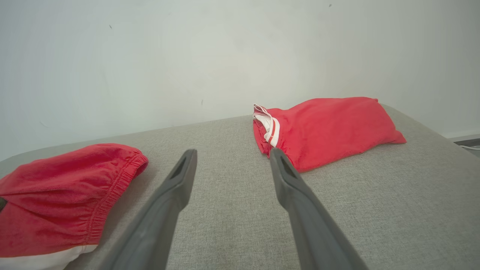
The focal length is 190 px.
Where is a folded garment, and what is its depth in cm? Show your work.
Location: (326, 124)
Opposite edges: (256, 140), (395, 127)
Apparent size = sqrt((395 - 256)^2 + (140 - 127)^2) = 140 px
True size ≈ 20.5 cm
Distance from the camera = focal length * true size / apparent size = 190 * 20.5 / 140 = 27.8 cm
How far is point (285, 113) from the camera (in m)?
0.313
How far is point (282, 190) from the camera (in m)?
0.086
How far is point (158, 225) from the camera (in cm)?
6.3
